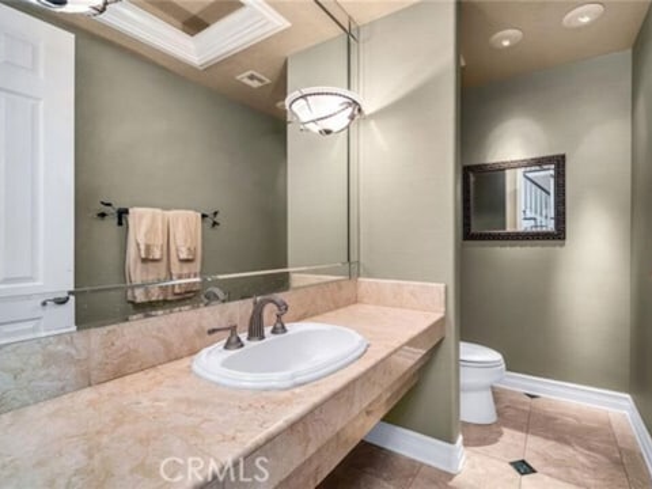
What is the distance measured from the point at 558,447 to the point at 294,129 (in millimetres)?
2268

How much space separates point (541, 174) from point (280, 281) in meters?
2.08

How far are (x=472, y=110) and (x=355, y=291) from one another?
1.86 meters

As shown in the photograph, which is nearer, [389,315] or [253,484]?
[253,484]

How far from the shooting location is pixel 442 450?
5.07 ft

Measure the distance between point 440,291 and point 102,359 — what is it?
53.1 inches

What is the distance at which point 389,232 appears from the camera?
5.66 ft

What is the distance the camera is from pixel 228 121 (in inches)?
51.1

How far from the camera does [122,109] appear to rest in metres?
1.02

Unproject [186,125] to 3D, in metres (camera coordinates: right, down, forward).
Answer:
(-0.48, -0.42, 1.16)

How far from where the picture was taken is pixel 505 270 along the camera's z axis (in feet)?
7.61

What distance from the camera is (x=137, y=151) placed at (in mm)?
1033

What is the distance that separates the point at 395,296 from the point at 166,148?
1.26m

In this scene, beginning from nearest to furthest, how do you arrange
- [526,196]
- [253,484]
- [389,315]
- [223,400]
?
[253,484], [223,400], [389,315], [526,196]

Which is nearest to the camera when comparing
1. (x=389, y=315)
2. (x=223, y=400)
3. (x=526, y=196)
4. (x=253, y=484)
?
(x=253, y=484)

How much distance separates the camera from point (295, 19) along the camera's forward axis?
158 centimetres

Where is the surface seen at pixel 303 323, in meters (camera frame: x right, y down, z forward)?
(-0.09, 0.35, 1.38)

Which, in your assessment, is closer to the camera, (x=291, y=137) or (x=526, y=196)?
(x=291, y=137)

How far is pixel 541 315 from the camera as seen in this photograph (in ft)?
7.17

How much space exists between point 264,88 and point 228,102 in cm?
23

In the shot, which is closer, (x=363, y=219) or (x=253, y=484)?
(x=253, y=484)

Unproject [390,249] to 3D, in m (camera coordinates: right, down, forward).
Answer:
(0.38, 0.03, 1.73)

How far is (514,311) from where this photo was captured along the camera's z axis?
2301 millimetres
